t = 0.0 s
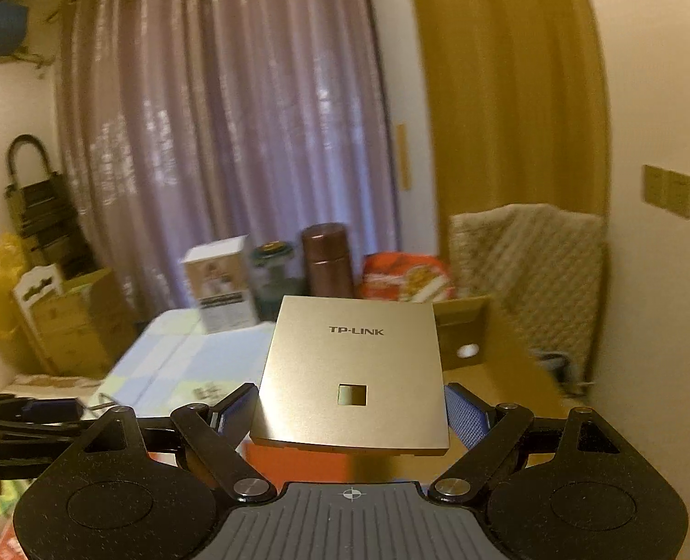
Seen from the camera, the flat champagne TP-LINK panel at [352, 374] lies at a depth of 0.142 meters.
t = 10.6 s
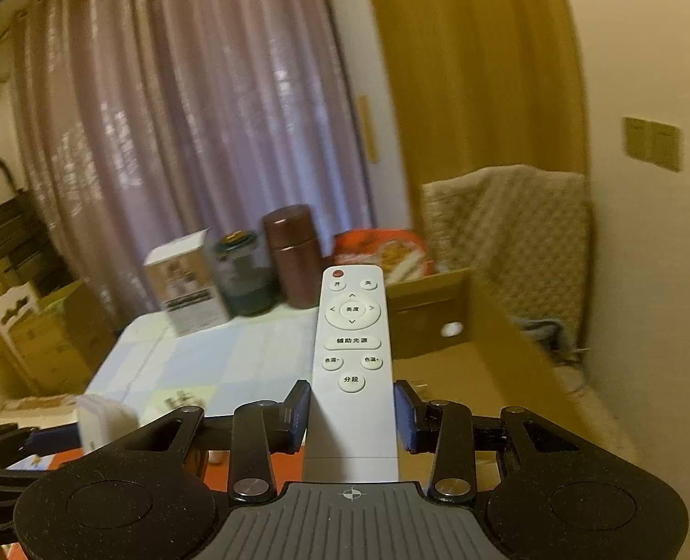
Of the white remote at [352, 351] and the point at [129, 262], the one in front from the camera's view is the white remote at [352, 351].
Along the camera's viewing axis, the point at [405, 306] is 0.471 meters out.
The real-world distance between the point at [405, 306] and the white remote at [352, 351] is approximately 0.333 meters.
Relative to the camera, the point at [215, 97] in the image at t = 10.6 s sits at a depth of 1.329 meters.
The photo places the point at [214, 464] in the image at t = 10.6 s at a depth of 0.396 meters.
